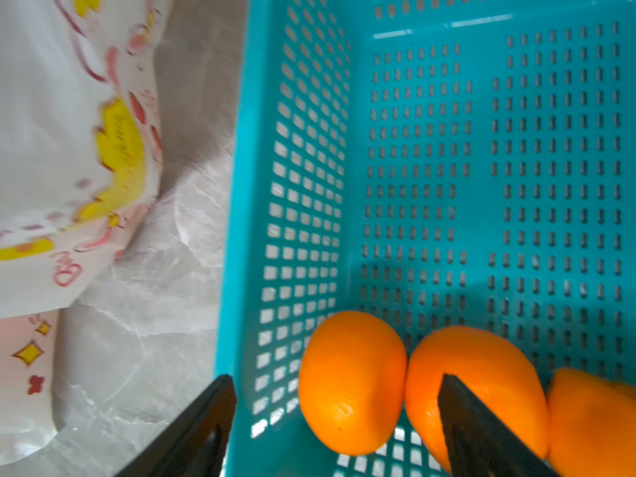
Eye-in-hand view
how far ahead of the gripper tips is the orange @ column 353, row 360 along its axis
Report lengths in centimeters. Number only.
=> 3.4
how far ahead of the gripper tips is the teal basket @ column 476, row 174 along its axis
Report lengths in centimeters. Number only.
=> 13.4
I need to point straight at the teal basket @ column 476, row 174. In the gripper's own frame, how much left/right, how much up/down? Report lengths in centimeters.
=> right: 10.2, then up: 3.9
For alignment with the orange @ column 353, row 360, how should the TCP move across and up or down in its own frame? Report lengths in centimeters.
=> right: 0.9, then down: 2.5
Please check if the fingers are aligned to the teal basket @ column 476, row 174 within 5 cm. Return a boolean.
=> false
